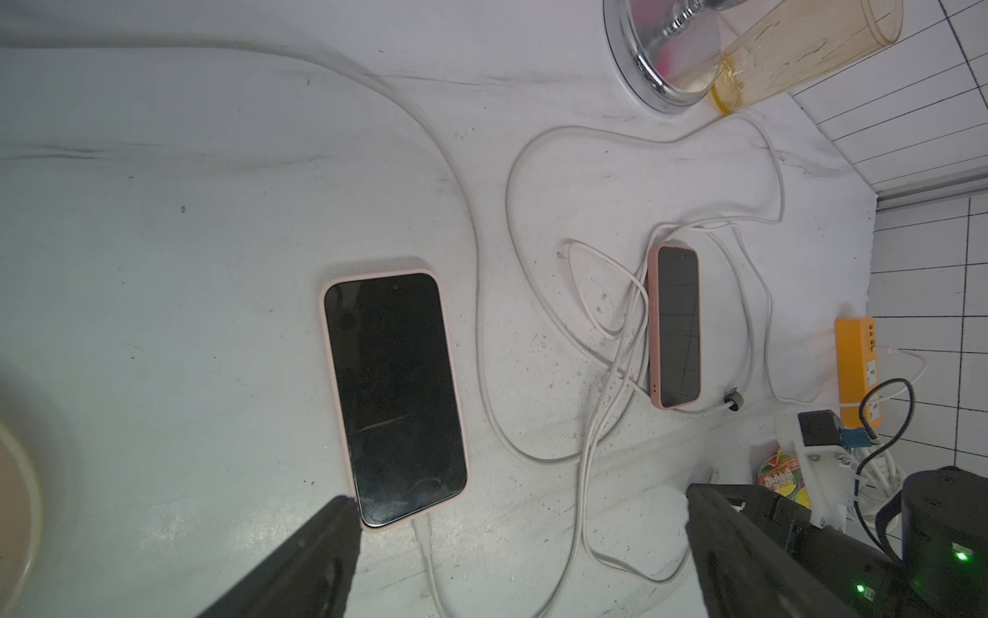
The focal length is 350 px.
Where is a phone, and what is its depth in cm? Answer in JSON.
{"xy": [389, 350], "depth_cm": 22.6}
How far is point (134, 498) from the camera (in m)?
0.174
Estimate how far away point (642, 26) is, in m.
0.314
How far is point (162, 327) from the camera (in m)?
0.179
